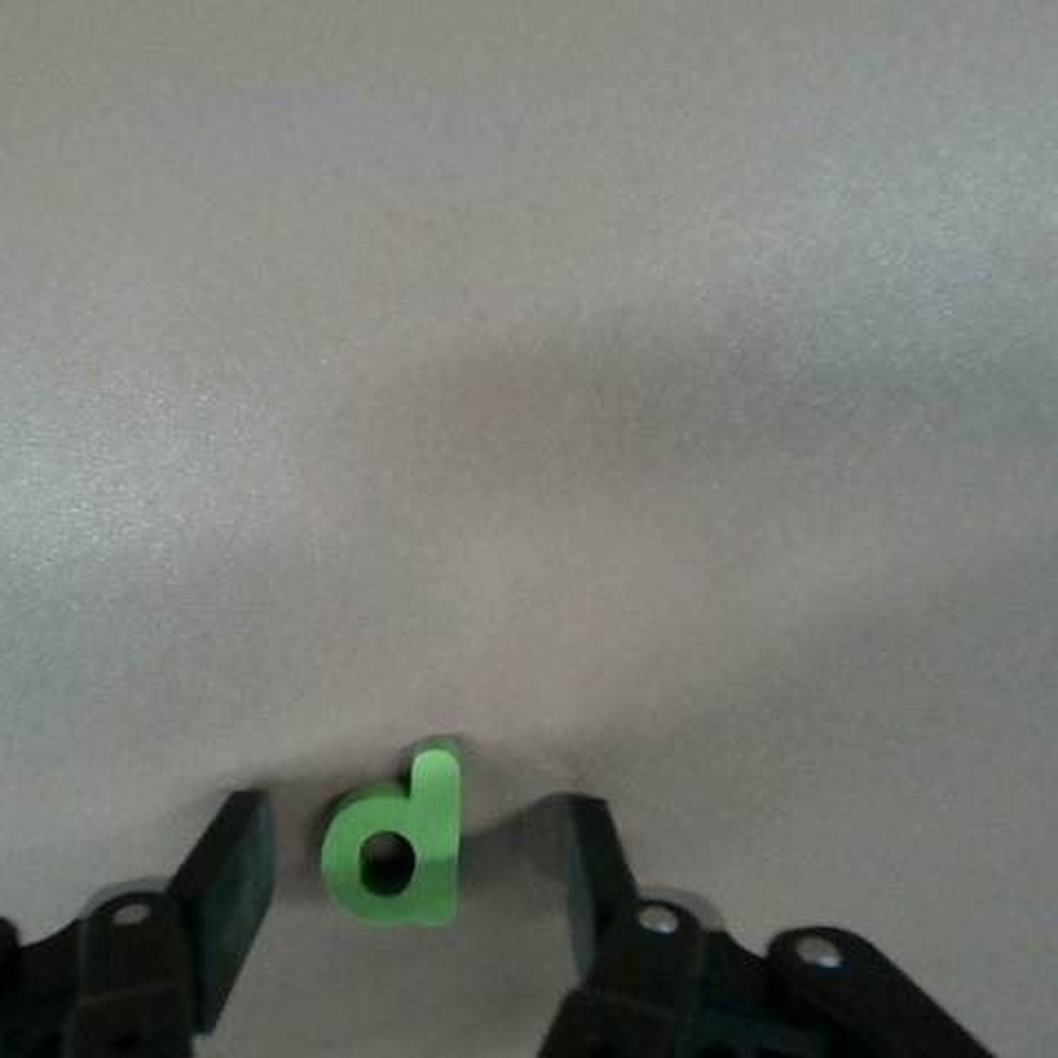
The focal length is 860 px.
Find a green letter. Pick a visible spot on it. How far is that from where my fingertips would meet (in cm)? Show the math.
Where the fingertips would meet: at (416, 861), depth ≈ 16.4 cm
Green letter: at (406, 887), depth ≈ 14.9 cm
Forward = object depth - fingertip depth = 14.9 - 16.4 = -1.5 cm
Right of the fingertips ≈ -0.1 cm
Down from the fingertips ≈ -0.1 cm
Straight-line distance = √(forward² + right² + down²) = √((-1.5)² + (-0.1)² + (-0.1)²) = 1.5 cm
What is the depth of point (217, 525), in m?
0.151
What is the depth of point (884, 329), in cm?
14.5
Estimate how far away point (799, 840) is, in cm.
15.6
